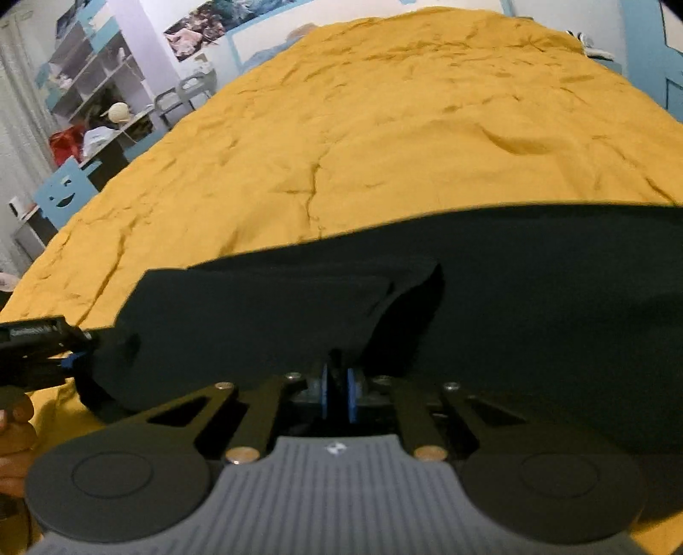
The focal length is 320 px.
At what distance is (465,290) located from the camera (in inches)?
5.93

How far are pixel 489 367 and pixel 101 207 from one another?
34.70 inches

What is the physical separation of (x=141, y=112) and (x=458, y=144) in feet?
6.579

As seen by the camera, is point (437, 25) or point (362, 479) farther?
point (437, 25)

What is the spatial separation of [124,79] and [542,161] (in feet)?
8.479

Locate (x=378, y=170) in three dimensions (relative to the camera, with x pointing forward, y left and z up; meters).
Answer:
(0.305, -0.041, 0.117)

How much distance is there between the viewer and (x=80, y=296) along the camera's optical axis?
1.285 ft

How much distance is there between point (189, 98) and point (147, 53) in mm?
580

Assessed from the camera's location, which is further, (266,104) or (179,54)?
(179,54)

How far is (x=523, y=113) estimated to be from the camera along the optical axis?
11.97 inches

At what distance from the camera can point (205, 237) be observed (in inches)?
13.45

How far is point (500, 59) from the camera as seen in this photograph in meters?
0.582

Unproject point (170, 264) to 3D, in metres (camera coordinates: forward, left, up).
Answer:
(0.330, 0.193, 0.024)

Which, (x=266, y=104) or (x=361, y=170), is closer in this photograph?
(x=361, y=170)

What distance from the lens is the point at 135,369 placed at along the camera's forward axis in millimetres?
176

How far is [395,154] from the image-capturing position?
0.317 m

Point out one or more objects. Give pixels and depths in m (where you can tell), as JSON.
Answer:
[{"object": "pants", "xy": [534, 308]}, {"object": "bed", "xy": [384, 128], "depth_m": 0.378}]

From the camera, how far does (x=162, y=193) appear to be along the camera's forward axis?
557 millimetres
